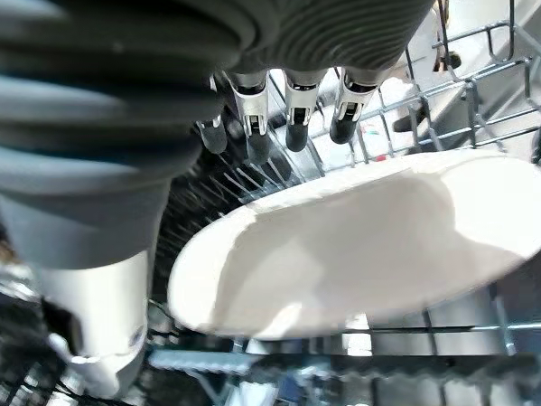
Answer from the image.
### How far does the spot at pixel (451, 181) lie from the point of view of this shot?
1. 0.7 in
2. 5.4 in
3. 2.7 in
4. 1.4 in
2.

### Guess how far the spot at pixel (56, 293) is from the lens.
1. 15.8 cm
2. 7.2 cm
2.

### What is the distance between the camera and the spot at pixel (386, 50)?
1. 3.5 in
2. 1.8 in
1.

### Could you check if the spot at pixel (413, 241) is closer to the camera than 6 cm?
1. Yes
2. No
2.

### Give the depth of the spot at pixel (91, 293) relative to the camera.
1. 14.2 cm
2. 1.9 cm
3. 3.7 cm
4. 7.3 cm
4.

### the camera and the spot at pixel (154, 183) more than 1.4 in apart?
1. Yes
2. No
1.

